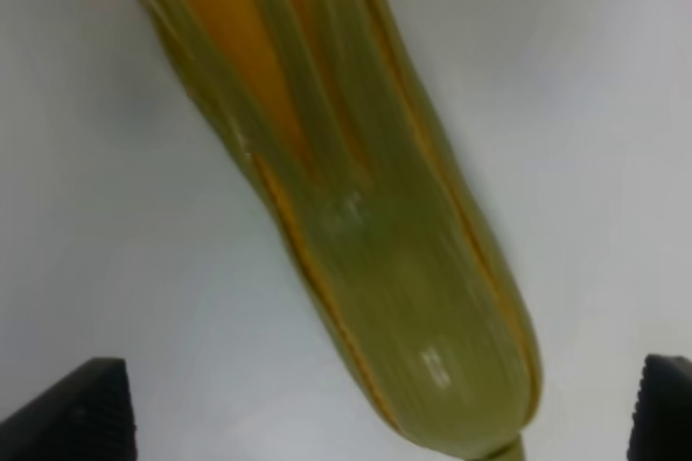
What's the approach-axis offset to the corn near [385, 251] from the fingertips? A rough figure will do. Approx. 5 centimeters.
